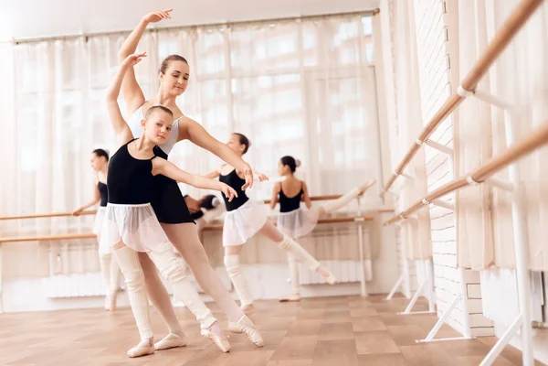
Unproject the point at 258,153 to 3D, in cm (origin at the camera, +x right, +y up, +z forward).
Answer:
(-15, 30, 640)

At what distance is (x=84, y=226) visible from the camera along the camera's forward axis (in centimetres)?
641

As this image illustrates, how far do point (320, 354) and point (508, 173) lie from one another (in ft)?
3.56

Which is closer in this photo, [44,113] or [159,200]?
[159,200]

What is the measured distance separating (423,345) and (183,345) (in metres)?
1.18

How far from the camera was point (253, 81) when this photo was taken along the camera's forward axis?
654cm

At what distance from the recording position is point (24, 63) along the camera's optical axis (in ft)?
22.2

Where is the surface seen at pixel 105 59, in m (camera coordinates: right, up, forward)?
(-1.78, 1.30, 6.70)

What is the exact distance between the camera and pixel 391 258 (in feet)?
20.6

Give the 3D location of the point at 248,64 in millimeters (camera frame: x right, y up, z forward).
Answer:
(-260, 1225, 6566)

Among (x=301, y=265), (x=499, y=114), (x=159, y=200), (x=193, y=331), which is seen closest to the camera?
(x=499, y=114)

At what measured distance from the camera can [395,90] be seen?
5.43 m

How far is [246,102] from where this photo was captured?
6523mm

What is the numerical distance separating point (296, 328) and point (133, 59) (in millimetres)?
1760

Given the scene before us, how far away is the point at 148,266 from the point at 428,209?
5.60 ft

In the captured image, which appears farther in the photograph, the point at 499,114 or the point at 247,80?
the point at 247,80

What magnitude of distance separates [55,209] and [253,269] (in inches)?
83.1

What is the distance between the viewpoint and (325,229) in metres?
6.22

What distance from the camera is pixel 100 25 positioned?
655 centimetres

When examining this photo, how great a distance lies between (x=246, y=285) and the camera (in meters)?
4.51

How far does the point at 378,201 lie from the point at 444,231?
2839 mm

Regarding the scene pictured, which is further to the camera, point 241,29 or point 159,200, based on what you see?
point 241,29

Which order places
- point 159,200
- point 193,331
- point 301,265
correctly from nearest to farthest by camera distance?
point 159,200
point 193,331
point 301,265
